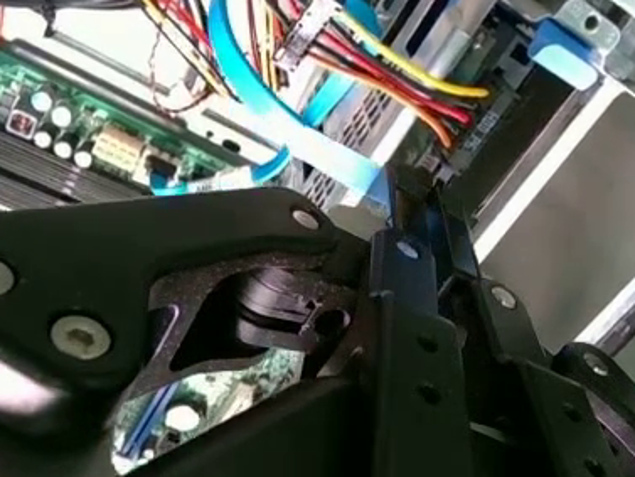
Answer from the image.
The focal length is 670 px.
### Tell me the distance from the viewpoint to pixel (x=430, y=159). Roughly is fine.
~18 centimeters.

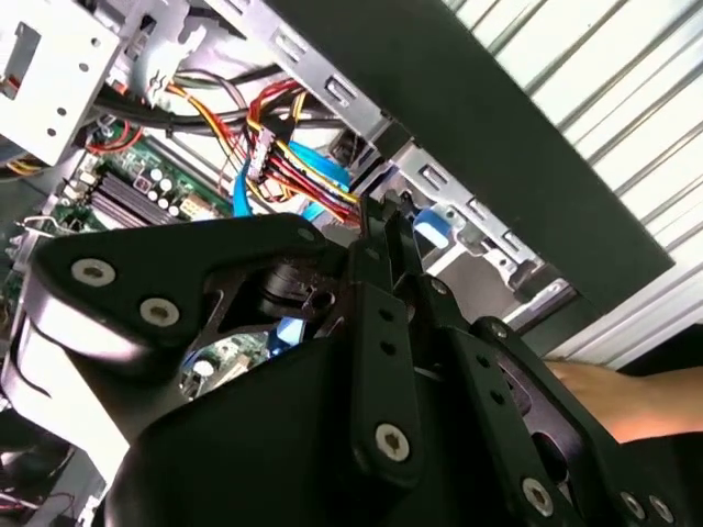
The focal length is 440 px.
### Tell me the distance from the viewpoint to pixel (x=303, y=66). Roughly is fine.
~15 centimeters.

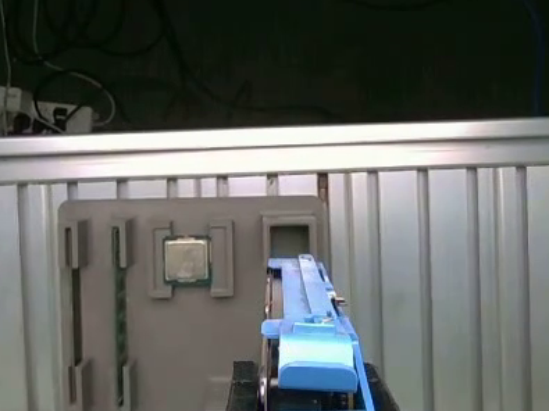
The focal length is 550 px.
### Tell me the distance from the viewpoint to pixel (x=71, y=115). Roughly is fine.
~123 centimeters.

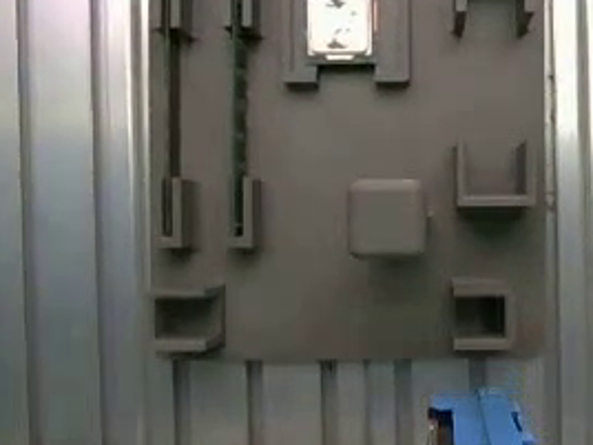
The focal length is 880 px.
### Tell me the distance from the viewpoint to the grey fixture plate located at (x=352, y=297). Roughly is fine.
~46 centimeters.

